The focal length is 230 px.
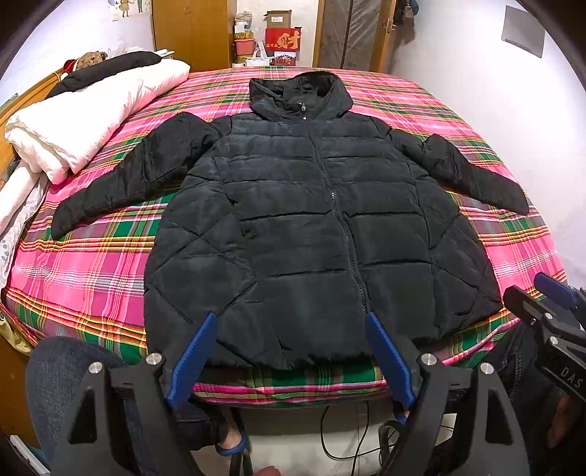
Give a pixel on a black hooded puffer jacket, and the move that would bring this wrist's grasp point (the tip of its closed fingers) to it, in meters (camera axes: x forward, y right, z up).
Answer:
(293, 227), offset (0.154, 0.004, 0.066)

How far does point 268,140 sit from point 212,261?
28.1 cm

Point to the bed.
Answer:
(84, 263)

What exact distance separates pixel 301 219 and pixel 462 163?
1.487 feet

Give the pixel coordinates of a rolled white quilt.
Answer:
(84, 121)

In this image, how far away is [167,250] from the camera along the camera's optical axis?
0.818ft

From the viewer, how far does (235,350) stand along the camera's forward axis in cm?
19.7

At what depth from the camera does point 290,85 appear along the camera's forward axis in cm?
56.1

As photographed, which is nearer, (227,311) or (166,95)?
(227,311)

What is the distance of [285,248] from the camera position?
26.8 cm

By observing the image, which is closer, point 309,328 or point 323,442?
point 309,328

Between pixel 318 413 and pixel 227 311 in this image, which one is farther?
pixel 318 413

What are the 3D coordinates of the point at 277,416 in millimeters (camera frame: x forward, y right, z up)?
(477, -32, -434)

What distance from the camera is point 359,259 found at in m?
0.263

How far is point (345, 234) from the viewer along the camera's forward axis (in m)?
0.281

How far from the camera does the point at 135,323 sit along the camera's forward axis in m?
0.226

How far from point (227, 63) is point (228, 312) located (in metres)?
2.542

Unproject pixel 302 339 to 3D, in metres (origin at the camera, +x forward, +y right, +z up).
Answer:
(0.209, 0.012, -0.086)

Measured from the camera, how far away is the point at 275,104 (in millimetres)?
481

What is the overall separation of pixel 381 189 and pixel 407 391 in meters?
0.326
